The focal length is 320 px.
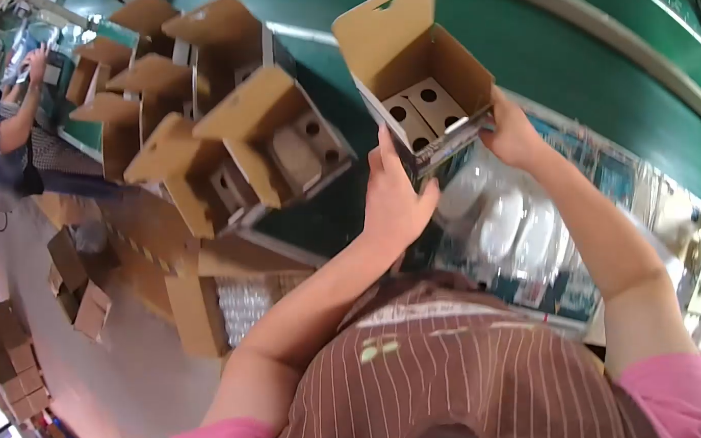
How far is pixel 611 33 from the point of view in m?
0.366

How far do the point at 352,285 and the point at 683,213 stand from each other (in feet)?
2.583

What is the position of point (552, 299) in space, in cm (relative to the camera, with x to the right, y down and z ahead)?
(39.0, 16.6, 51.3)

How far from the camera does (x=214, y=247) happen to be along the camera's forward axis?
99.1 cm

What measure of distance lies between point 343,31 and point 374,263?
0.259 m

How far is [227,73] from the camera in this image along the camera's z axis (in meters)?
0.514

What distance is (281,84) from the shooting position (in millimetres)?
357

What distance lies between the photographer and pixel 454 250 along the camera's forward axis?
0.534 metres

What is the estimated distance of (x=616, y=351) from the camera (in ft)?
0.651

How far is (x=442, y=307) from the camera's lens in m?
0.293

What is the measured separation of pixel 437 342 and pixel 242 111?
0.325 metres

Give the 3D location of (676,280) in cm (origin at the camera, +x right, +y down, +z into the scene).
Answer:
(78.8, 17.6, 44.7)

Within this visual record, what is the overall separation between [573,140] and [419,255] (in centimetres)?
37.4

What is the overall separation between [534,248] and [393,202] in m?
0.232

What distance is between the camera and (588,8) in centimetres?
36.8

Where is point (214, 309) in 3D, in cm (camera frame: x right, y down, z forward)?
(-50.9, 33.4, 105.4)

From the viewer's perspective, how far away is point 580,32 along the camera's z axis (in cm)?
40.0
